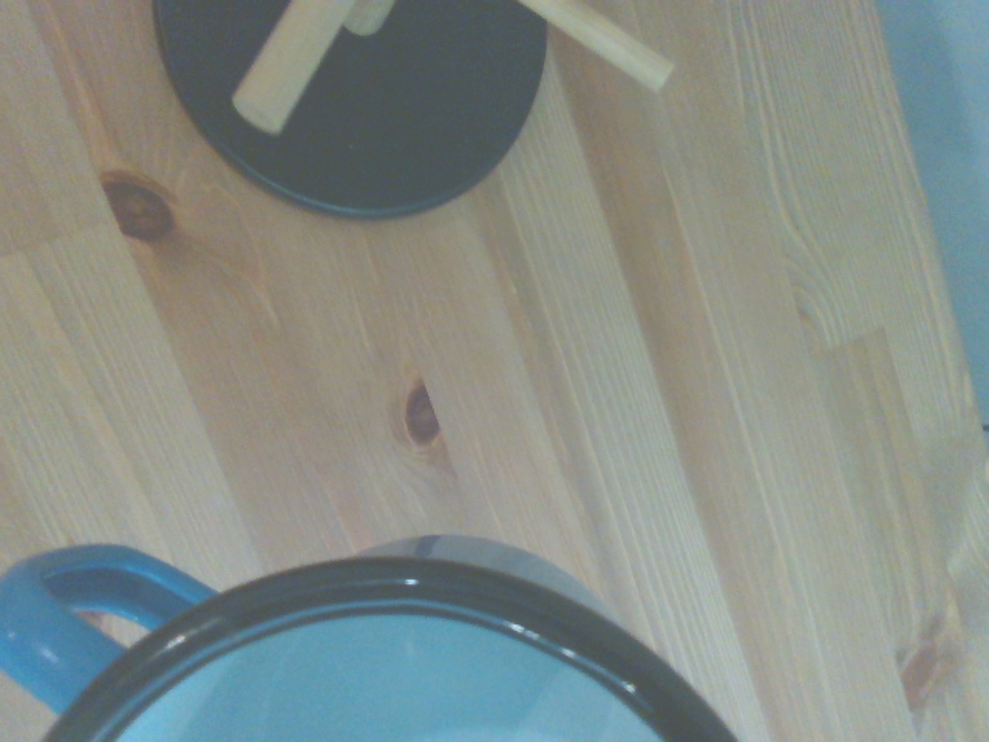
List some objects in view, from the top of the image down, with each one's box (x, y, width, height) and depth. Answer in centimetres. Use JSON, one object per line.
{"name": "black round plate", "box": [155, 0, 392, 218], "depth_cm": 38.7}
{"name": "wooden stick", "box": [519, 0, 155, 91], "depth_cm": 27.2}

